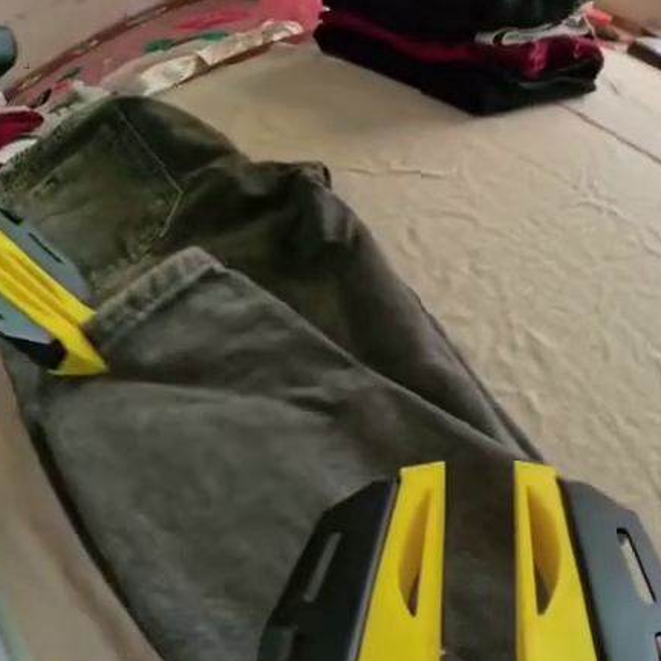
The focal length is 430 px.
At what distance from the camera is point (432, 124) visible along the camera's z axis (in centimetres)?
45.5

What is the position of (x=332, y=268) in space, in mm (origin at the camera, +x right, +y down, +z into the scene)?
(1, -43, 307)

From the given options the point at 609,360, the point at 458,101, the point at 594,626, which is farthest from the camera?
the point at 458,101

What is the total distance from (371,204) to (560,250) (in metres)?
0.162

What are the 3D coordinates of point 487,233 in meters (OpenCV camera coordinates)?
(0.121, -0.084, 0.340)

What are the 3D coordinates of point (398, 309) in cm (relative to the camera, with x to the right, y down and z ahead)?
(4.1, -1.3, 27.0)

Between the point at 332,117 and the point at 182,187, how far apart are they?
0.644 feet

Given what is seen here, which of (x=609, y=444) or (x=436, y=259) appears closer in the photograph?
(x=609, y=444)

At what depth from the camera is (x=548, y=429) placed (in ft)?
0.762

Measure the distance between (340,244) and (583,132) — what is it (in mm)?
367

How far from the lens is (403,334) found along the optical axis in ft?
0.854

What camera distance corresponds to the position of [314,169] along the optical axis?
0.351 meters

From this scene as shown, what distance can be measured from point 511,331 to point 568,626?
0.248m

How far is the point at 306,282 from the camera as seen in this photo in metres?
0.309

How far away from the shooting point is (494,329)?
28.1 cm

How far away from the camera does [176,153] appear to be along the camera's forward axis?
1.269 feet

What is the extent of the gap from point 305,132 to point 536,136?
9.68 inches

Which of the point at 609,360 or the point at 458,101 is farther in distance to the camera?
the point at 458,101

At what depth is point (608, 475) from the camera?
20.9 cm

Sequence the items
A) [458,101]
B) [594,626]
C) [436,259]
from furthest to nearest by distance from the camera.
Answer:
[458,101], [436,259], [594,626]

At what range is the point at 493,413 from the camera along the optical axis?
22.7cm

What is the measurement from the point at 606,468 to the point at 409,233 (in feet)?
0.759
